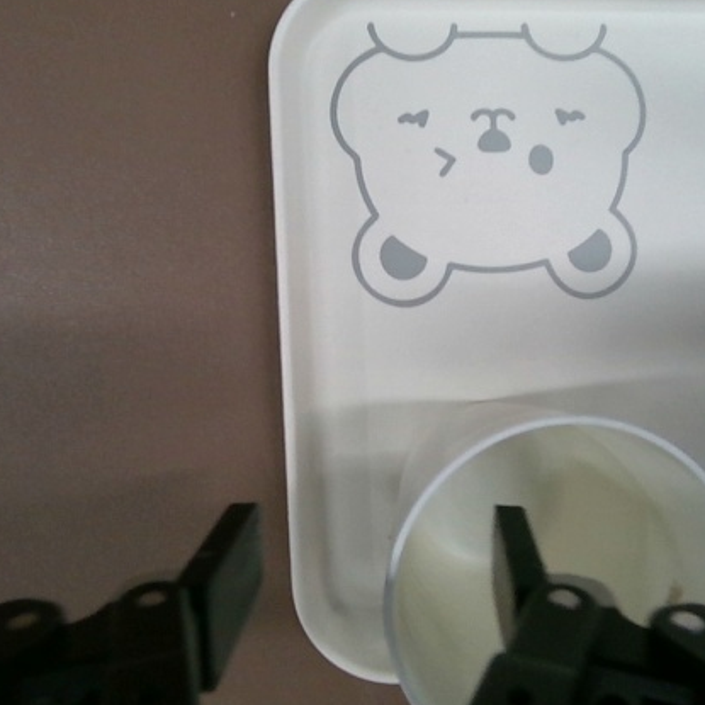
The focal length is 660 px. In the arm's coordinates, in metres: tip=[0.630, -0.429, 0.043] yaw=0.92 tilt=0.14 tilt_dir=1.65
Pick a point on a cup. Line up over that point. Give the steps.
Cup: at (627, 515)
Spot straight below the gripper: (375, 560)
Offset right in the image: about 0.073 m
Offset up in the image: about 0.004 m
Image right, in the arm's axes = (cos(yaw), sin(yaw)) = (cos(0.92), sin(0.92)) = (0.606, 0.796)
Image up, in the arm's axes = (-sin(yaw), cos(yaw)) = (-0.796, 0.606)
Move = offset right * image right + offset up * image up = 0.073 * (0.606, 0.796) + 0.004 * (-0.796, 0.606) = (0.041, 0.061) m
Target = tip + move = (0.630, -0.429) + (0.041, 0.061) = (0.671, -0.368) m
Length of the move = sqrt(0.041^2 + 0.061^2) = 0.073 m
Already lined up (within 0.02 m)? 0.073 >= 0.02, so no
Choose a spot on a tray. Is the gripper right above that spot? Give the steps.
Tray: at (651, 197)
Spot straight below the gripper: (375, 560)
Offset right in the image: about 0.094 m
Offset up in the image: about 0.099 m
Image right, in the arm's axes = (cos(yaw), sin(yaw)) = (cos(0.92), sin(0.92)) = (0.606, 0.796)
Image up, in the arm's axes = (-sin(yaw), cos(yaw)) = (-0.796, 0.606)
Move = offset right * image right + offset up * image up = 0.094 * (0.606, 0.796) + 0.099 * (-0.796, 0.606) = (-0.022, 0.135) m
Target = tip + move = (0.630, -0.429) + (-0.022, 0.135) = (0.608, -0.294) m
Length of the move = sqrt((-0.022)^2 + 0.135^2) = 0.137 m
Lined up (within 0.02 m)? 0.137 >= 0.02, so no
